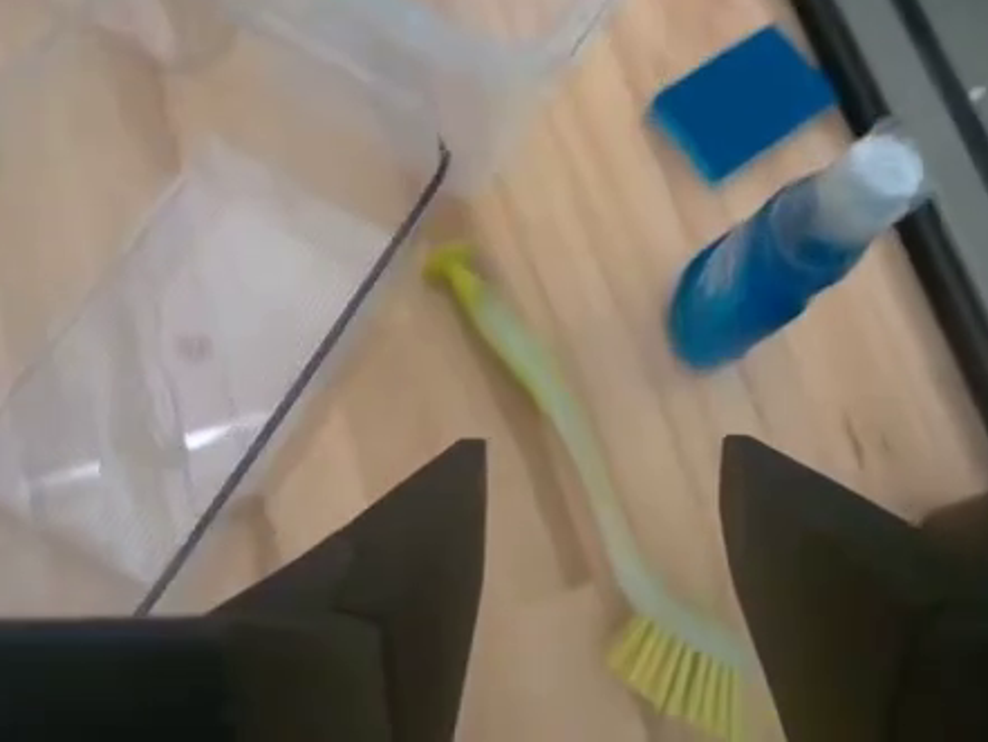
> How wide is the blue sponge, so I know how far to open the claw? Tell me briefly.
Probably around 6.3 cm.
